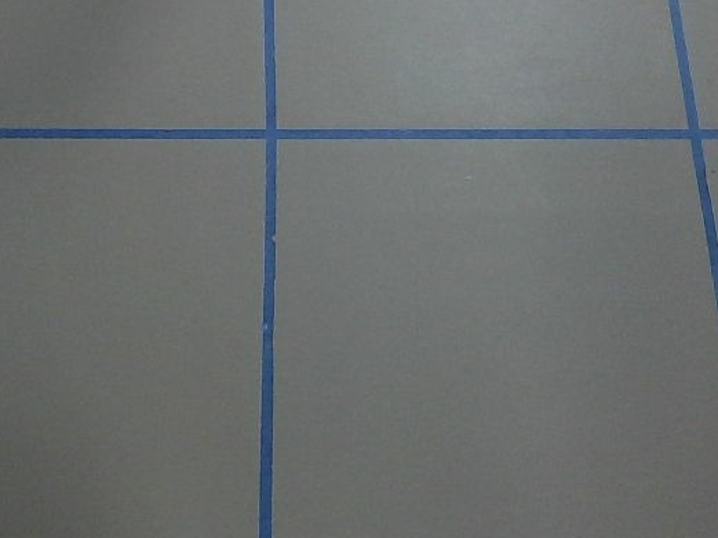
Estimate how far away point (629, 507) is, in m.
0.787
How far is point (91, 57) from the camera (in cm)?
92.9
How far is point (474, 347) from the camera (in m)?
0.827
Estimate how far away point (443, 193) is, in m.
0.880
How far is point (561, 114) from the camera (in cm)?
90.9
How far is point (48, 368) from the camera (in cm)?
82.1
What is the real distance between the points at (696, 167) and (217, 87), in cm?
45.4
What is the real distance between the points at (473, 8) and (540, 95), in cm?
11.2
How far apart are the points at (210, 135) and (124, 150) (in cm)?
8.0
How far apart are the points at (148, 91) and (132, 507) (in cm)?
38.5
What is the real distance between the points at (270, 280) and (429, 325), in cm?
14.4
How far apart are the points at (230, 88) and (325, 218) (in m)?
0.162
